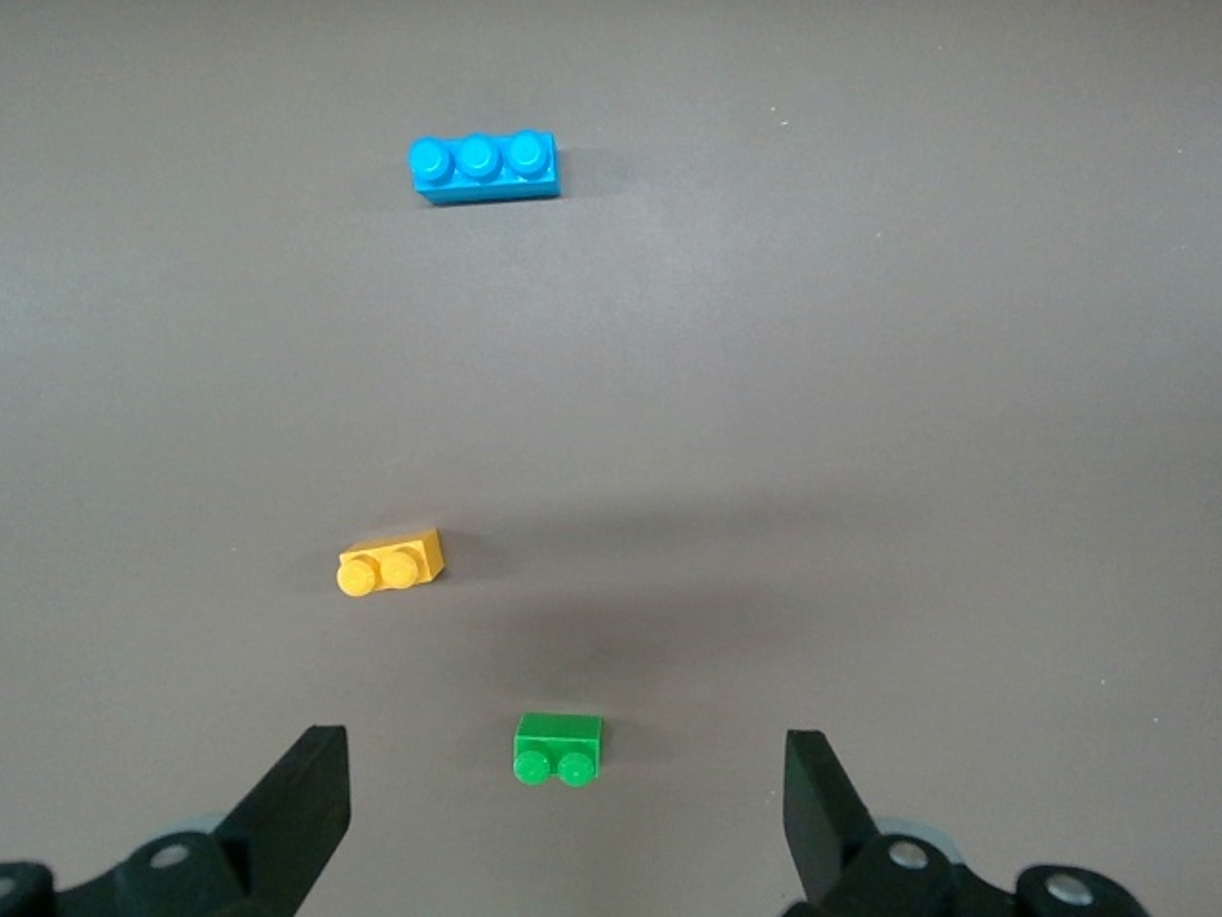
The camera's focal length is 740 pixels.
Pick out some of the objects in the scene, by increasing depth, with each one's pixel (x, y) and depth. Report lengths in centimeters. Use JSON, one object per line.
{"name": "blue toy brick", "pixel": [526, 163], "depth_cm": 48.0}
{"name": "yellow toy brick", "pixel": [392, 562], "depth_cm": 51.5}
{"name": "green toy brick", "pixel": [568, 747], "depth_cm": 54.1}

